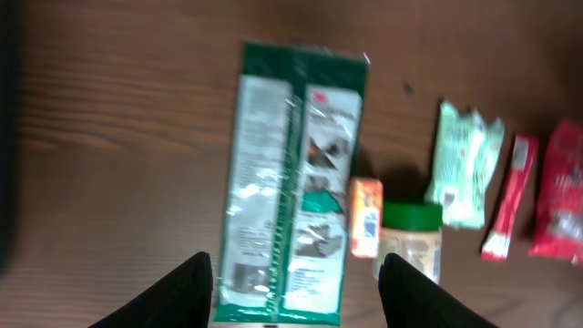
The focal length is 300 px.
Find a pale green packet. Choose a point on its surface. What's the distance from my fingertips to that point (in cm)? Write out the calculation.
Where the fingertips would meet: pixel (290, 269), depth ≈ 9.5 cm
Pale green packet: pixel (468, 144), depth ≈ 32.6 cm
Forward = object depth − fingertip depth = 32.6 − 9.5 = 23.1 cm
Right of the fingertips ≈ 19.5 cm
Down from the fingertips ≈ -5.6 cm
Straight-line distance = √(forward² + right² + down²) = √(23.1² + 19.5² + (-5.6)²) = 30.7 cm
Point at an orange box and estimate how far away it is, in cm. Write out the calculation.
Location: (365, 195)
Edges: (365, 179), (365, 257)
Apparent size = 257 − 179 = 78 px
Real size ≈ 7.6 cm
Distance = focal length × real size ÷ apparent size = 300 × 7.6 ÷ 78 = 29.2 cm
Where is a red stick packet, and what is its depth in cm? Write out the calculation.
Location: (496, 245)
Edges: (492, 259), (529, 136)
Apparent size = √((529 − 492)² + (259 − 136)²) = 128 px
Real size ≈ 15.7 cm
Distance = focal length × real size ÷ apparent size = 300 × 15.7 ÷ 128 = 36.8 cm
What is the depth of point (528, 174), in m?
0.35
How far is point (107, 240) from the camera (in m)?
0.30
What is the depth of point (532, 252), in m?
0.35
